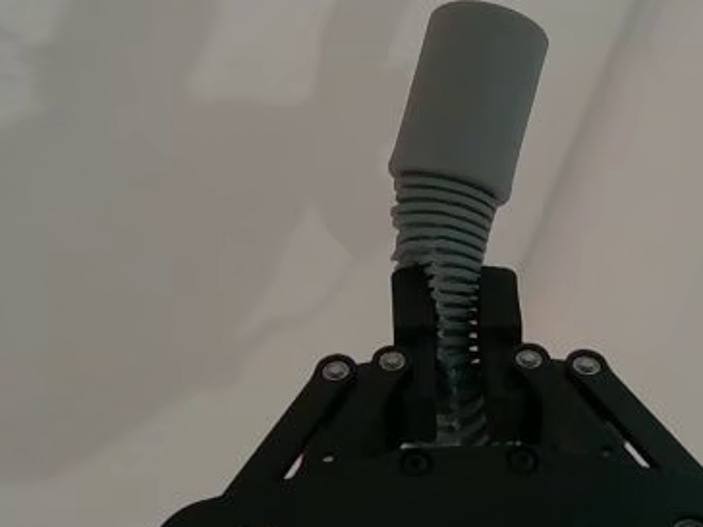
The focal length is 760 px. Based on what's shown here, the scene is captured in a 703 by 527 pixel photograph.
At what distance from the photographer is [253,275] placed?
233 millimetres

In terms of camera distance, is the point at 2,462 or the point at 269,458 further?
the point at 2,462

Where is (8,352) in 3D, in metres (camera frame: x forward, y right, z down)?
(0.196, -0.084, 0.021)

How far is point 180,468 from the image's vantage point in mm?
226

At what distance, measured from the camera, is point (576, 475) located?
11.4cm

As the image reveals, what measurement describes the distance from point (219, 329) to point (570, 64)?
0.181 meters

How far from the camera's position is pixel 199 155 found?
0.218m

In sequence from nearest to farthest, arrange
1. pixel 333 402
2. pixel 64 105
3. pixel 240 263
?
pixel 333 402 → pixel 64 105 → pixel 240 263

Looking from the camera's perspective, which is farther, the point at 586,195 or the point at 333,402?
the point at 586,195

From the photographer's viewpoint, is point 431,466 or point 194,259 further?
point 194,259

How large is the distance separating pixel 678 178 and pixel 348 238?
0.186 m

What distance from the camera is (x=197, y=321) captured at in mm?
225

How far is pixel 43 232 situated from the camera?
0.640ft

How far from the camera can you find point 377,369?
0.155 metres

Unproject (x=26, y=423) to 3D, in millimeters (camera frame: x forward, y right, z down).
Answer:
(202, -82, 40)

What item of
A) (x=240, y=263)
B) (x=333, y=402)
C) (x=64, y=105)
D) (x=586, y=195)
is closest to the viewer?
(x=333, y=402)

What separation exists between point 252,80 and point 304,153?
29mm

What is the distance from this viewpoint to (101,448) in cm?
21.4

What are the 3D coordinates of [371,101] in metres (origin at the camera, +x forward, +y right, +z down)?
(0.252, 0.007, -0.054)

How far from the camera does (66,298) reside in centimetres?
20.3

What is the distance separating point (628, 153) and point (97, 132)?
230 mm

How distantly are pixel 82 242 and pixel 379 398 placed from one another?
0.318 feet

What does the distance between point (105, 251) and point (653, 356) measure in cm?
27.0
